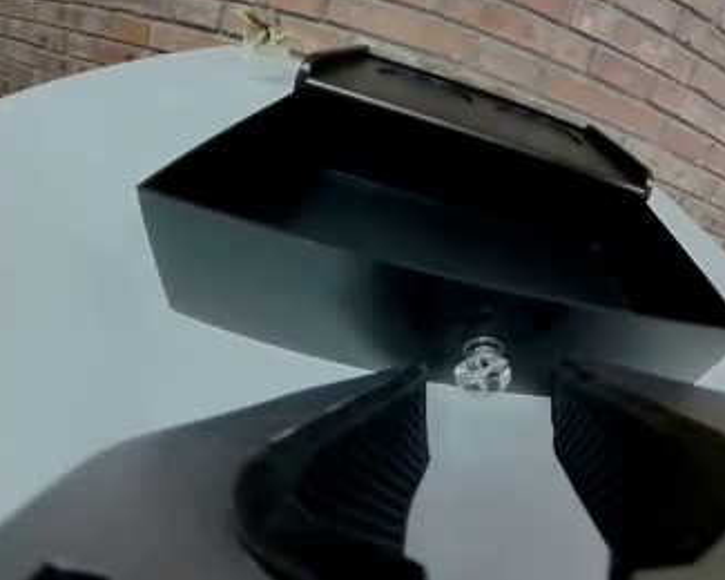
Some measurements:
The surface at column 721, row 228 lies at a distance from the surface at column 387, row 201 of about 72.6 centimeters.
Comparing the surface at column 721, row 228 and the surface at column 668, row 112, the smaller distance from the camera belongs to the surface at column 668, row 112.
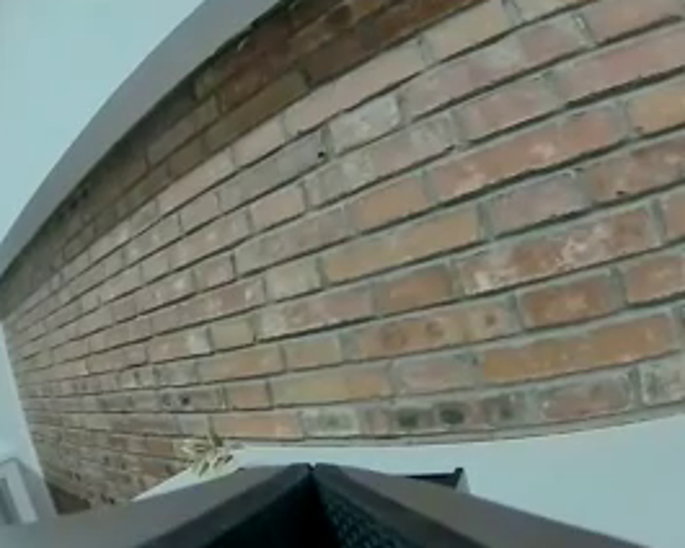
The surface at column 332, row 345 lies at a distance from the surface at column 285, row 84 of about 41.0 centimeters.
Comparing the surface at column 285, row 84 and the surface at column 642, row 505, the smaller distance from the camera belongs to the surface at column 642, row 505.
